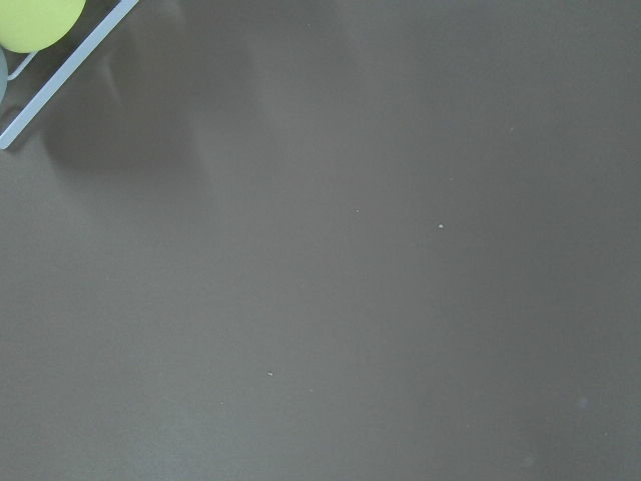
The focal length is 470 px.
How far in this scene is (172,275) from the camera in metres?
0.375

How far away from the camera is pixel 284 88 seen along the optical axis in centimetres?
37.2

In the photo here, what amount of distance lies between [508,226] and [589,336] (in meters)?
0.112

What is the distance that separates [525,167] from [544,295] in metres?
0.104

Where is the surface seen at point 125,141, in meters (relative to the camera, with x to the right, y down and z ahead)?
(-0.156, -0.081, 0.372)

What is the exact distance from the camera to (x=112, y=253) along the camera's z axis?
374mm

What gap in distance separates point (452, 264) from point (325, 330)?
116 mm

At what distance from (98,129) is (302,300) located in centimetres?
21.3

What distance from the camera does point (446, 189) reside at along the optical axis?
375mm

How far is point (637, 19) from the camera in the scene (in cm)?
37.3

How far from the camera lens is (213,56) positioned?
0.371 metres

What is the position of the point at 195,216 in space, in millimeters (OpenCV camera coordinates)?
(-100, -21, 374)

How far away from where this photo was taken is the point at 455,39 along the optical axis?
37.2 centimetres

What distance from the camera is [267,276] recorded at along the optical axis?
376 millimetres

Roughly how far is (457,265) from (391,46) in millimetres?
183

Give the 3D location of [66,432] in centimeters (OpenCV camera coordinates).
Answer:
(-20.7, 15.4, 37.8)

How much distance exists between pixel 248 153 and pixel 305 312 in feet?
0.444

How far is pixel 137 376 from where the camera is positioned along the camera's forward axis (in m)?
0.377
